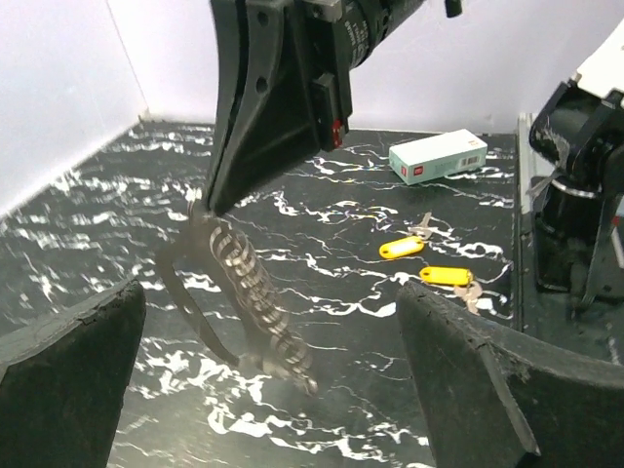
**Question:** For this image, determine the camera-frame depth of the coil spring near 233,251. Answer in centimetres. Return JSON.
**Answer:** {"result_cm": 26.2}

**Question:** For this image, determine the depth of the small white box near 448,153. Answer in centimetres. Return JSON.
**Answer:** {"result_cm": 54.6}

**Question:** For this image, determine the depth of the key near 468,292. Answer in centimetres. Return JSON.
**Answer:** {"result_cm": 39.9}

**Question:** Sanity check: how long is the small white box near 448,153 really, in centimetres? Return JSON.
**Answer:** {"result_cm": 12.2}

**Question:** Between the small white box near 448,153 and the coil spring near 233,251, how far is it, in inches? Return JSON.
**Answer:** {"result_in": 15.6}

